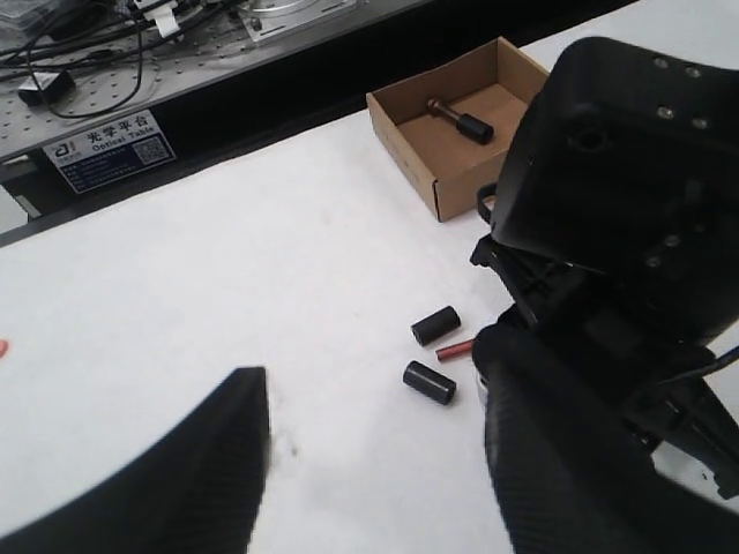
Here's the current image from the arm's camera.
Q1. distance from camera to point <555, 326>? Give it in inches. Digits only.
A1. 8.7

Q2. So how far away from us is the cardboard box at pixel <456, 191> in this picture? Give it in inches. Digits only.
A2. 18.3

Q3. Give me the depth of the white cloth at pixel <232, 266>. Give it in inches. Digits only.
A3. 19.8

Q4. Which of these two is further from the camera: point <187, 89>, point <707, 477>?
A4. point <187, 89>

